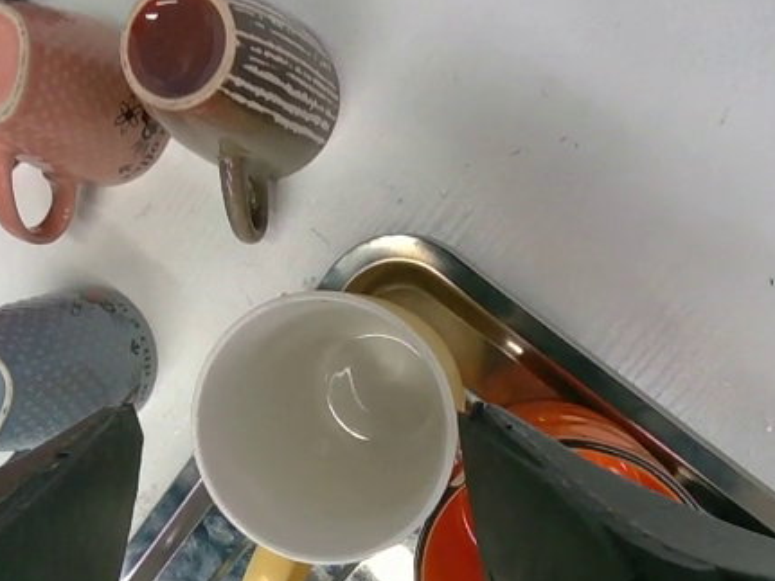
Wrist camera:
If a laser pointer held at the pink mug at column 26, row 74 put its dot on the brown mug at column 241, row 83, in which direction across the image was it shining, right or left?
right

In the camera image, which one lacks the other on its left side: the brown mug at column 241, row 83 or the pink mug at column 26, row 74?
the pink mug

